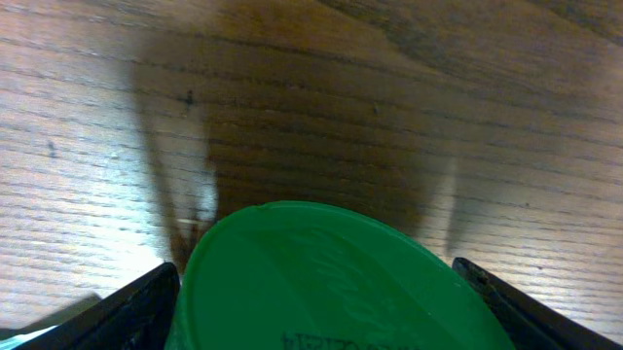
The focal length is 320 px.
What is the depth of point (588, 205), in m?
0.10
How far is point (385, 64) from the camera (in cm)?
7.7
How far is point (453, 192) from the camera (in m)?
0.09
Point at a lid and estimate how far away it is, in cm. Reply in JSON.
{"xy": [308, 278], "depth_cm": 6.9}
